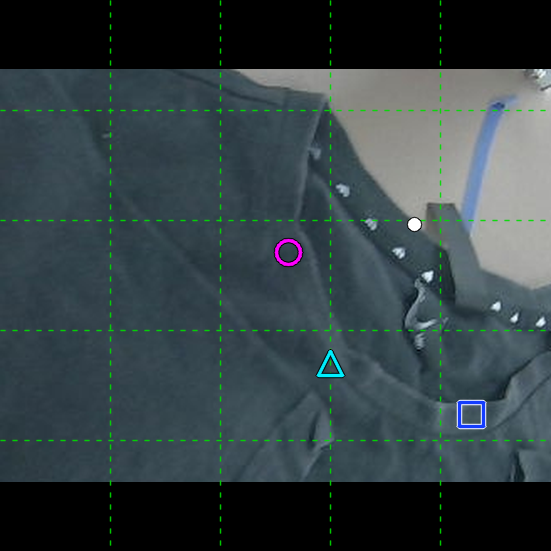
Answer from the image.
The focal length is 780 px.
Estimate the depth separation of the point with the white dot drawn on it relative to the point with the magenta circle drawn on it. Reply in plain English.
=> About 5.1 cm further away.
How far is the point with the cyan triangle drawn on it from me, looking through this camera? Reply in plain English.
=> Estimated at 33.0 cm.
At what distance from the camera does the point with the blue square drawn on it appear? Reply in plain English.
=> Somewhere near 37.2 cm.
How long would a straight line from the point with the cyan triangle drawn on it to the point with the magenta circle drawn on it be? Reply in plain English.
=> About 5.0 cm.
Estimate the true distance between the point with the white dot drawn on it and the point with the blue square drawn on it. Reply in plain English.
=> The distance is about 9.4 cm.
